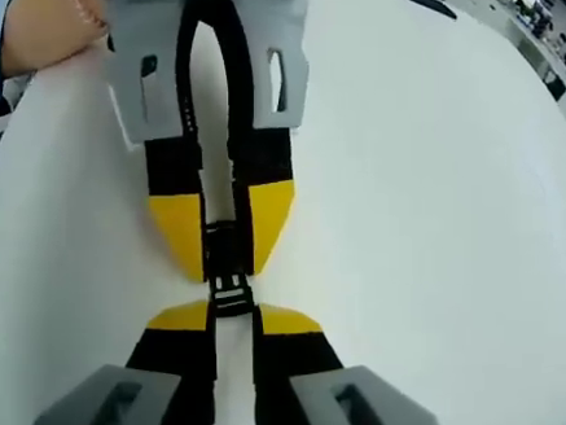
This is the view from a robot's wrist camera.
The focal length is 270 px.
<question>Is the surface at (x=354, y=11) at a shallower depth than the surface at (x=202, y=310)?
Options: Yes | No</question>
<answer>No</answer>
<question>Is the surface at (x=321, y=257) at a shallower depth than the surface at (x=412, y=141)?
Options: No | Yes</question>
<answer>Yes</answer>
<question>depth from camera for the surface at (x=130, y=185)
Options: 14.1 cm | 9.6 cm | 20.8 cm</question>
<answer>14.1 cm</answer>
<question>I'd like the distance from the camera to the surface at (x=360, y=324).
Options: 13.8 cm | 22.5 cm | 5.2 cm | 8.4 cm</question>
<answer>13.8 cm</answer>
